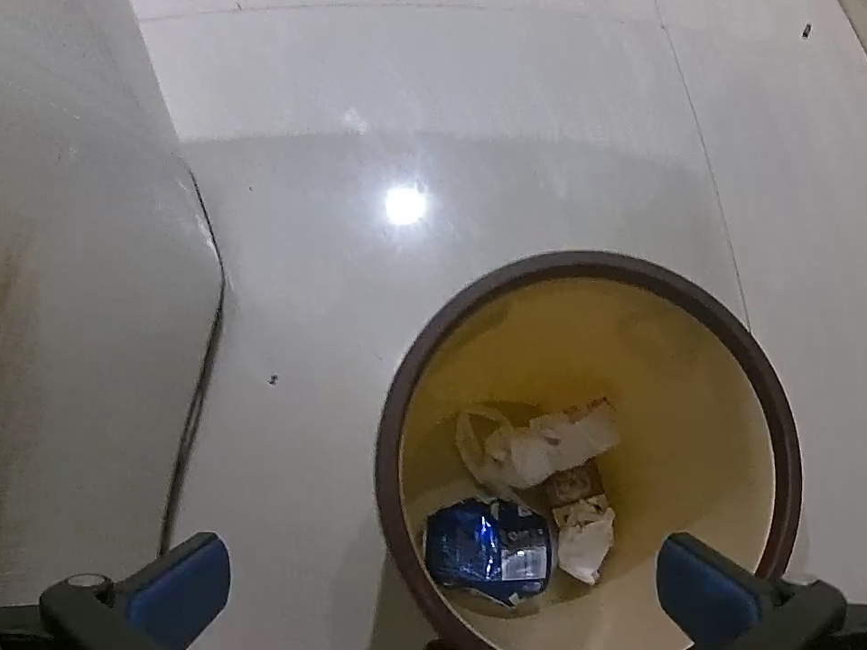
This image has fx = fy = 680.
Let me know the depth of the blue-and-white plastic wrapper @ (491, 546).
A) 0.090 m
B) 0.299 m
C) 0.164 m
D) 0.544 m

D

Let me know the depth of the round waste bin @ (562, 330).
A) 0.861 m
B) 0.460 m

B

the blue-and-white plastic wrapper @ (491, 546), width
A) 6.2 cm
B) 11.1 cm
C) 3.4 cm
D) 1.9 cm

B

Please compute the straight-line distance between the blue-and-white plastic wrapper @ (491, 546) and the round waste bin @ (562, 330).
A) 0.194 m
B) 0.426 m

A

